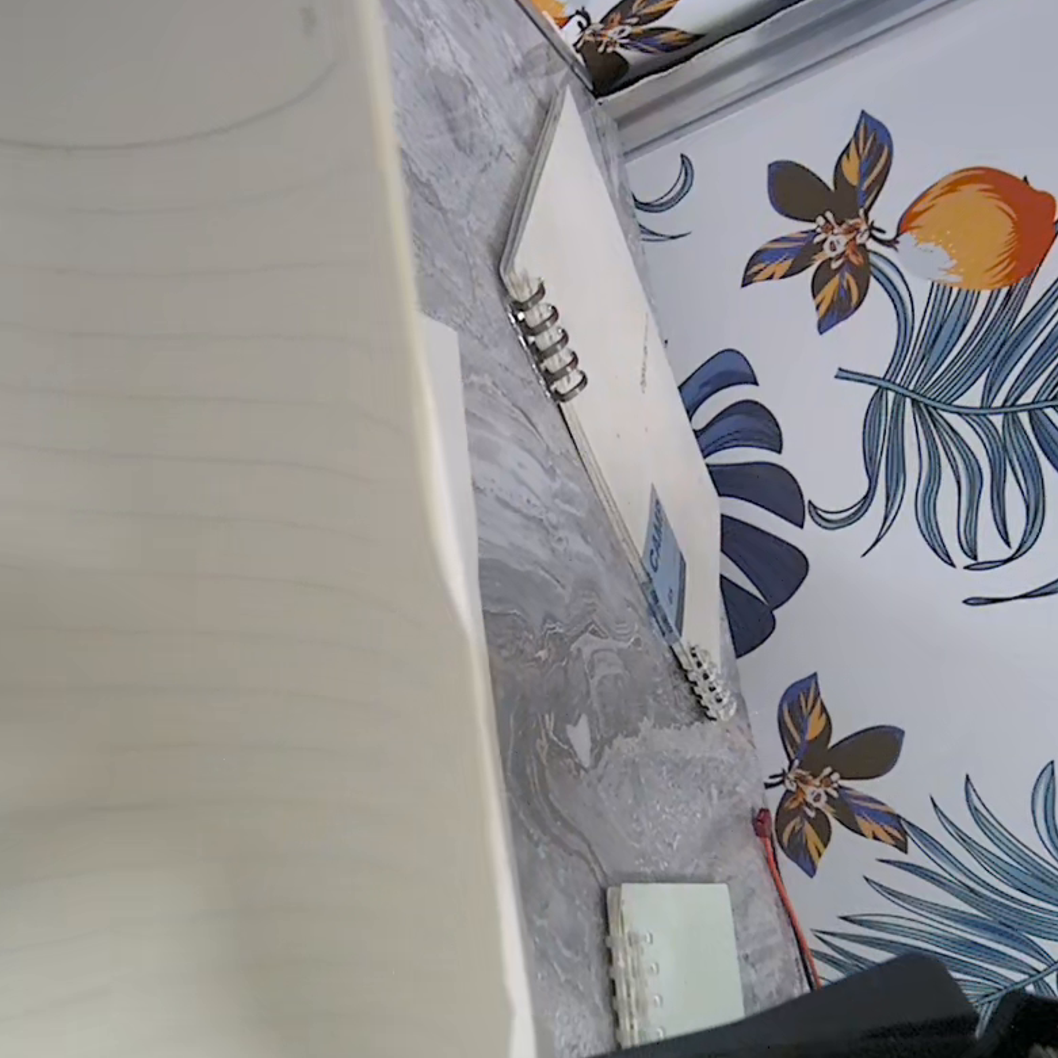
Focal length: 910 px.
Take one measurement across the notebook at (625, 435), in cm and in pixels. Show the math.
Physical size ≈ 26.8 cm
Edges: (534, 165), (720, 716)
Apparent size = √((720 - 534)² + (716 - 165)²) = 582 px
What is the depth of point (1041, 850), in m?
0.61
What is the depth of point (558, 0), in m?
0.54
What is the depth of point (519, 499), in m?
0.33
